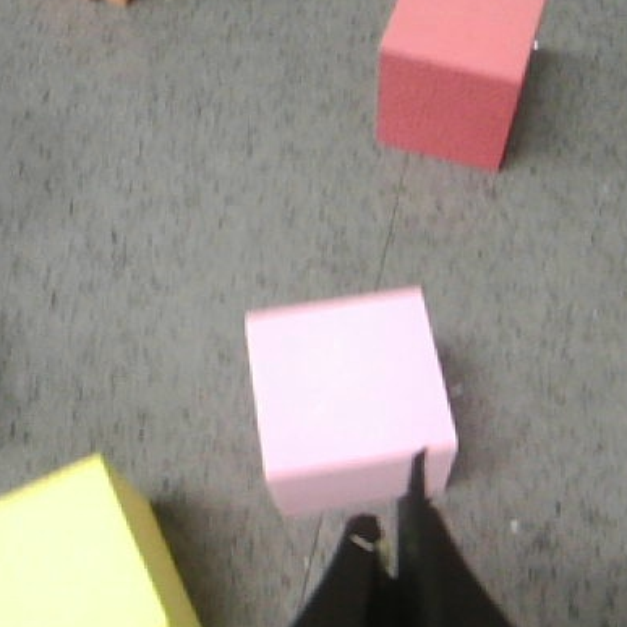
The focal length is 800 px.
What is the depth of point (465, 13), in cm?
33.5
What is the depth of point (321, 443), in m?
0.254
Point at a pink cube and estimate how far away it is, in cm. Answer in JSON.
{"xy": [347, 378], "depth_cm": 26.3}
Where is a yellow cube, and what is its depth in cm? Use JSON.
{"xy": [55, 601], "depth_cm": 23.1}
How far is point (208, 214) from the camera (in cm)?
36.1
